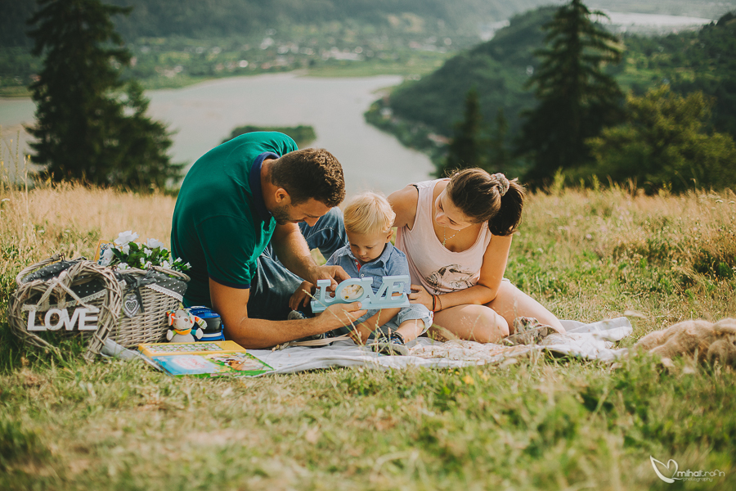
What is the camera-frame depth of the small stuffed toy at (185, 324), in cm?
272.7
